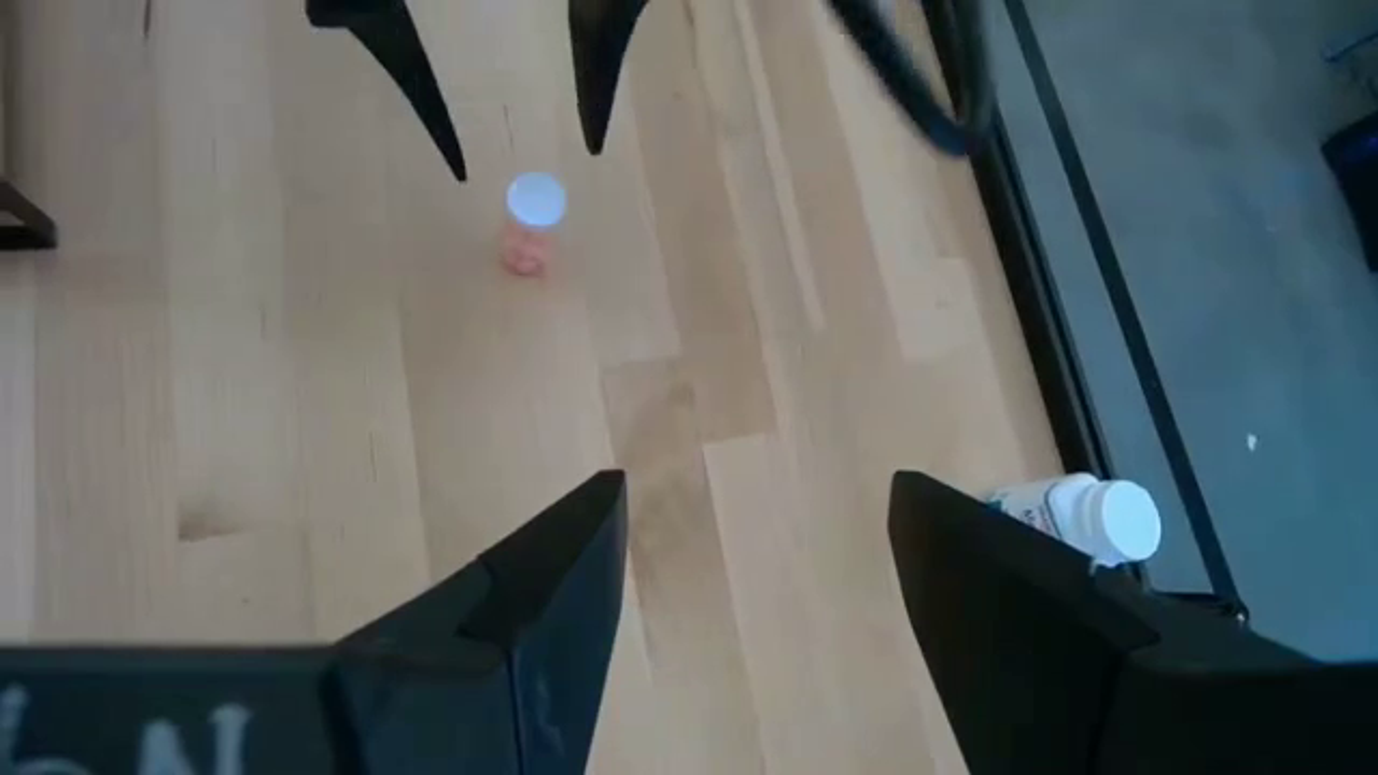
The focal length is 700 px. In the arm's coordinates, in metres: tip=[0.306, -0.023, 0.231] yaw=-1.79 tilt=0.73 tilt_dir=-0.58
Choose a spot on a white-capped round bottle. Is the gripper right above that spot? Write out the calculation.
White-capped round bottle: at (1099, 515)
Going straight down, the gripper lands at: (560, 571)
Gap right in the image ≈ 0.258 m
Gap up in the image ≈ 0.028 m
Image right, in the arm's axes = (cos(yaw), sin(yaw)) = (cos(-1.79), sin(-1.79)) = (-0.217, -0.976)
Image up, in the arm's axes = (-sin(yaw), cos(yaw)) = (0.976, -0.217)
Move = gap right × image right + gap up × image up = 0.258 × (-0.217, -0.976) + 0.028 × (0.976, -0.217) = (-0.029, -0.258) m
Goal = tip + move = (0.306, -0.023) + (-0.029, -0.258) = (0.277, -0.281) m
Length of the move = √((-0.029)² + (-0.258)²) = 0.260 m
Lined up (within 0.02 m)? 0.260 ≥ 0.02, so no
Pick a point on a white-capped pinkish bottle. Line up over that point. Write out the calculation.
White-capped pinkish bottle: at (532, 192)
Going straight down, the gripper lands at: (560, 571)
Gap right in the image ≈ -0.030 m
Gap up in the image ≈ 0.159 m
Image right, in the arm's axes = (cos(yaw), sin(yaw)) = (cos(-1.79), sin(-1.79)) = (-0.217, -0.976)
Image up, in the arm's axes = (-sin(yaw), cos(yaw)) = (0.976, -0.217)
Move = gap right × image right + gap up × image up = -0.030 × (-0.217, -0.976) + 0.159 × (0.976, -0.217) = (0.162, -0.005) m
Goal = tip + move = (0.306, -0.023) + (0.162, -0.005) = (0.468, -0.028) m
Length of the move = √(0.162² + (-0.005)²) = 0.162 m
Lined up already (within 0.02 m)? 0.162 ≥ 0.02, so no
